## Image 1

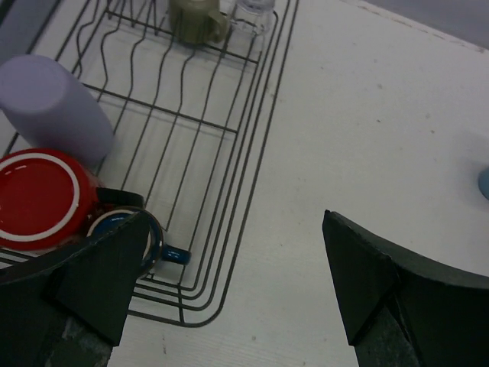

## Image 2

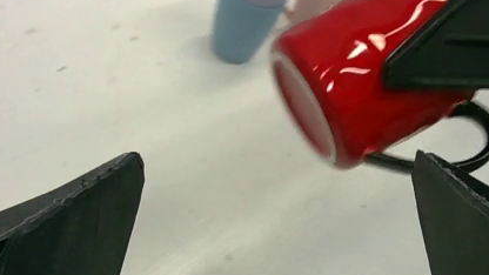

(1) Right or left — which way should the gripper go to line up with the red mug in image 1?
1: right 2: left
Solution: 2
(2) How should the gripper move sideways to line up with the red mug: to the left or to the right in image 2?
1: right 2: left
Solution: 1
